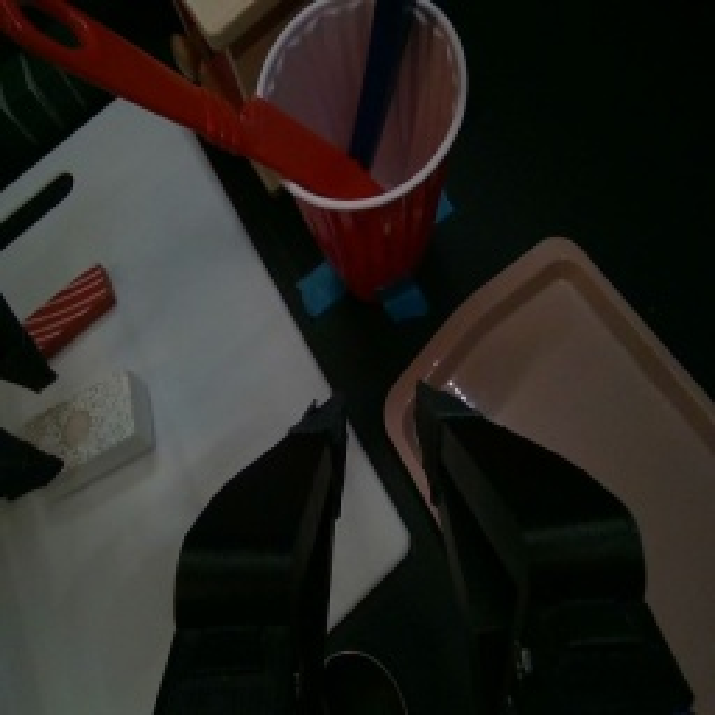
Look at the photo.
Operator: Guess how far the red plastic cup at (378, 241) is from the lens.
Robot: 20.7 centimeters.
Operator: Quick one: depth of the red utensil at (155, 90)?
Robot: 14.5 centimeters.
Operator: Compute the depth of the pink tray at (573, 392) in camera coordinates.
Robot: 23.8 centimeters.
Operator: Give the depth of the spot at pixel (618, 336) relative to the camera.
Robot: 24.1 centimeters.
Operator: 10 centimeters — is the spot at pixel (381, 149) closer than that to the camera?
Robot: No.
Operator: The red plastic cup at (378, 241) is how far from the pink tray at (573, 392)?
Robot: 12.5 centimeters.
